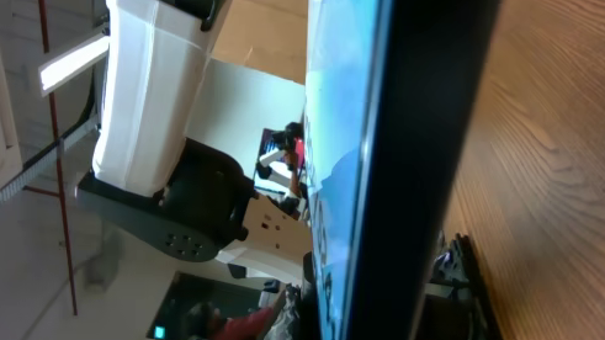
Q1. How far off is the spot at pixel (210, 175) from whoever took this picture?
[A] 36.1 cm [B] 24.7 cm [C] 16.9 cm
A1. [A] 36.1 cm

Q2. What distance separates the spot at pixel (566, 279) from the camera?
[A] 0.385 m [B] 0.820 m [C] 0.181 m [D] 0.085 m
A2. [A] 0.385 m

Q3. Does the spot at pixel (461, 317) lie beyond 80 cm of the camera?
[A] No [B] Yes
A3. [A] No

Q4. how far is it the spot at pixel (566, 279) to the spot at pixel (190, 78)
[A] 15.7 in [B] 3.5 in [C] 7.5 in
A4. [A] 15.7 in

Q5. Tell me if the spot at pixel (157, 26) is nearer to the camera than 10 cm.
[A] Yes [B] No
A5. [B] No

